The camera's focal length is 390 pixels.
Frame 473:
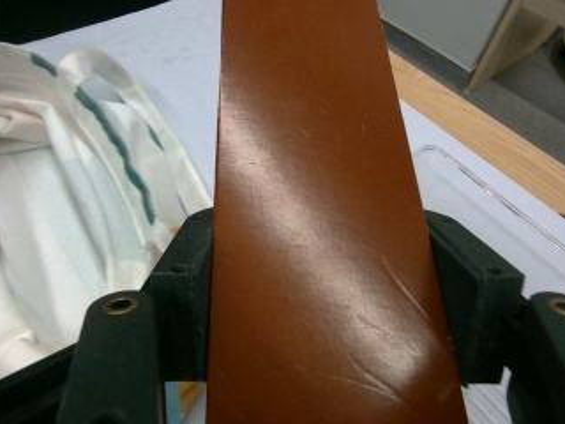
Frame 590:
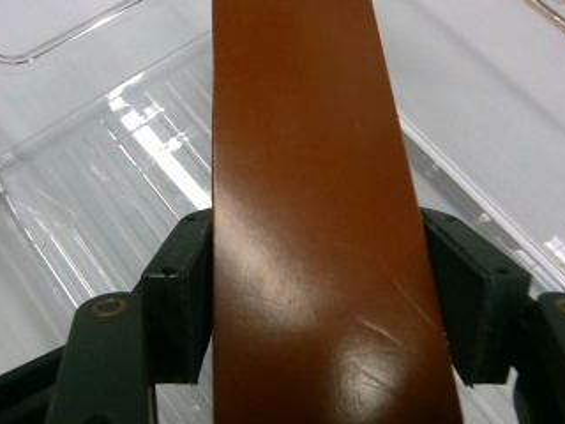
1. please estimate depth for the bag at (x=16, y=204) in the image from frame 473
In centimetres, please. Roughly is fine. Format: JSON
{"estimate_cm": 32}
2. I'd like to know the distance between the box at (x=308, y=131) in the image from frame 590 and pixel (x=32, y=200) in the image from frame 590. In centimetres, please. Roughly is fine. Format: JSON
{"estimate_cm": 12}
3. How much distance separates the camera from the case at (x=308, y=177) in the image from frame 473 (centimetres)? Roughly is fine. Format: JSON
{"estimate_cm": 9}
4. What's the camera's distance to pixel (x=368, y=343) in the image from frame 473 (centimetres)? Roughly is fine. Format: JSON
{"estimate_cm": 8}
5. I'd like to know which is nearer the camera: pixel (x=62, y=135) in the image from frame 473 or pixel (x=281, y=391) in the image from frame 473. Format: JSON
{"estimate": "pixel (x=281, y=391) in the image from frame 473"}
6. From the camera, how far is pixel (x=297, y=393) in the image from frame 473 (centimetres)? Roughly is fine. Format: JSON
{"estimate_cm": 7}
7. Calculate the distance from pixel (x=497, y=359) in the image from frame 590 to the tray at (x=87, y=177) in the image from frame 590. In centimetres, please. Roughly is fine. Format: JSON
{"estimate_cm": 15}
